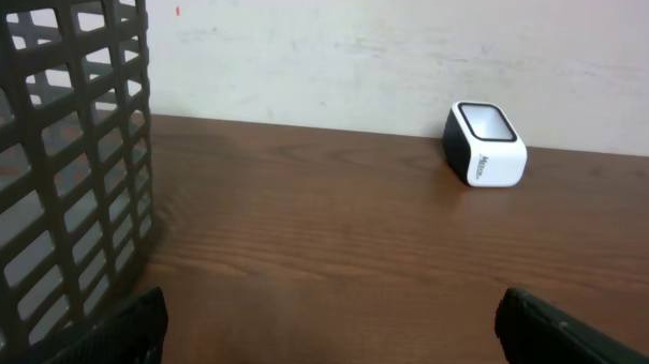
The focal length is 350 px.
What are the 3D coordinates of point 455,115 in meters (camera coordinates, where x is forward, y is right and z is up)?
(0.496, 0.188, 0.096)

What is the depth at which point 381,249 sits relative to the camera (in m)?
0.349

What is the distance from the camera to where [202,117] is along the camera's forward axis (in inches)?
23.12

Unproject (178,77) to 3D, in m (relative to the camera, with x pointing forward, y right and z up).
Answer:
(0.553, -0.231, 0.165)

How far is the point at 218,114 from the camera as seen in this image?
584 millimetres

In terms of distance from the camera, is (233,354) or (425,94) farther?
(425,94)

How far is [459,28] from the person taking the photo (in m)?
0.525

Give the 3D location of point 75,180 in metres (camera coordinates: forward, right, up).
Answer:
(0.179, -0.128, 0.001)

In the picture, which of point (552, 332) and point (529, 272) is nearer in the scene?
point (552, 332)

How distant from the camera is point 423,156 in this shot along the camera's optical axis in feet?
1.777

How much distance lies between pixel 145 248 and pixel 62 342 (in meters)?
0.254

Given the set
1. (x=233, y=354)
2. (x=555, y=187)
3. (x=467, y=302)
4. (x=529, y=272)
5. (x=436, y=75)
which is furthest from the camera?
(x=436, y=75)

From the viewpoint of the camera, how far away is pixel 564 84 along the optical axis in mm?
572

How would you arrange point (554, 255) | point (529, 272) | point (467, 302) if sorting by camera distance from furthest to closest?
point (554, 255) > point (529, 272) > point (467, 302)

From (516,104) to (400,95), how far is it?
20.3 centimetres

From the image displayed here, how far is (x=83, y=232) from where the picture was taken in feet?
0.611

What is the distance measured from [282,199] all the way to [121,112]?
0.217 meters

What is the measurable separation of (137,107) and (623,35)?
2.264 feet

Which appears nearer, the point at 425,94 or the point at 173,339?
the point at 173,339

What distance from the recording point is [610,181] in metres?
0.542

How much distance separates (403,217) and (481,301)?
0.124m

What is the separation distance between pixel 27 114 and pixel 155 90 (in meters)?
0.464

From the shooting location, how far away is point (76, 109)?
6.57 inches
